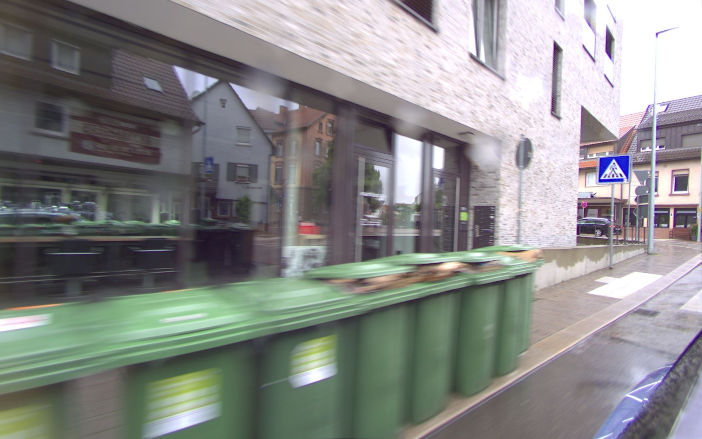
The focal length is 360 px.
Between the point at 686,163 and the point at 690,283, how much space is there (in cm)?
2970

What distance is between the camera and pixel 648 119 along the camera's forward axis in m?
34.7

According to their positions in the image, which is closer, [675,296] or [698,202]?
[675,296]

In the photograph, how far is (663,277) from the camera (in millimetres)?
8747

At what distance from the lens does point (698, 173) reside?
2880cm

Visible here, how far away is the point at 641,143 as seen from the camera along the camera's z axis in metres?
33.2

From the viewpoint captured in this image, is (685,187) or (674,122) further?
(685,187)

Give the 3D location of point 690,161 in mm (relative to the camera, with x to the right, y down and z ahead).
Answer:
(27772, -4140, 29277)

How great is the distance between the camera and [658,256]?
39.8 feet

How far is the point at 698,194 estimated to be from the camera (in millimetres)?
28802

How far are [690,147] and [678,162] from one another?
132cm

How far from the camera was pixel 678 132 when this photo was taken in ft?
100

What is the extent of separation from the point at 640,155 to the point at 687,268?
29.9m

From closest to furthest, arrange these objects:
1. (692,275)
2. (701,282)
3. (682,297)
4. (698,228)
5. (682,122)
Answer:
(682,297) → (701,282) → (692,275) → (698,228) → (682,122)

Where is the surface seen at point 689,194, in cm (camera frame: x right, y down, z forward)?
(2764, -162, 2920)

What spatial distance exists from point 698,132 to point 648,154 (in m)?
3.69

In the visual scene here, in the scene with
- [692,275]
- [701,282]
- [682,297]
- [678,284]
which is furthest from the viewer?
[692,275]

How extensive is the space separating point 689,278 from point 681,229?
28.1 meters

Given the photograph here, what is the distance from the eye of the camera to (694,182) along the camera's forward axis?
29.1m

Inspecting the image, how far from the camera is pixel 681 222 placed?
97.5ft

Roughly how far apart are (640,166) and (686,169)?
12.0 ft

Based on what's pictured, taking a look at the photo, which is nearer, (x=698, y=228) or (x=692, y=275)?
(x=692, y=275)

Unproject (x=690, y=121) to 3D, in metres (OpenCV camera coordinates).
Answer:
(28.31, -7.41, 29.83)
